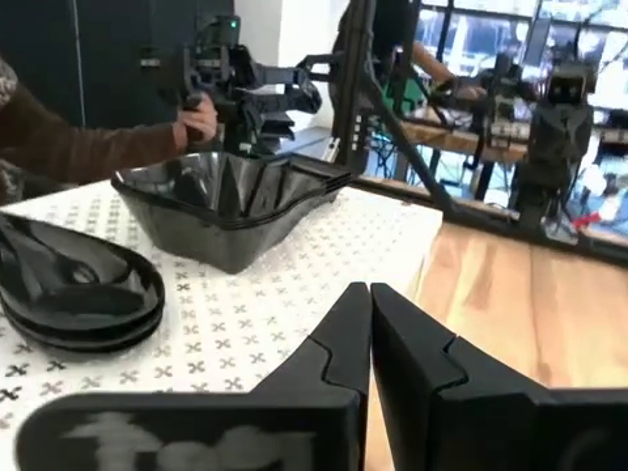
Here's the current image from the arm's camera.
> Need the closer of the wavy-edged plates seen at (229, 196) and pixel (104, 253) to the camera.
Pixel (104, 253).
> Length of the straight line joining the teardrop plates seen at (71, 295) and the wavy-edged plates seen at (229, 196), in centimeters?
About 13.7 centimeters.
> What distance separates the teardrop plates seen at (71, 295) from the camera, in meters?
About 0.157 meters.
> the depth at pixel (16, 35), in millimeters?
About 2006 millimeters.
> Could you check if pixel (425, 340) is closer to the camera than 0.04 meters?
No.
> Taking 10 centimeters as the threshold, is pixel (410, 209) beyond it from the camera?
Yes.
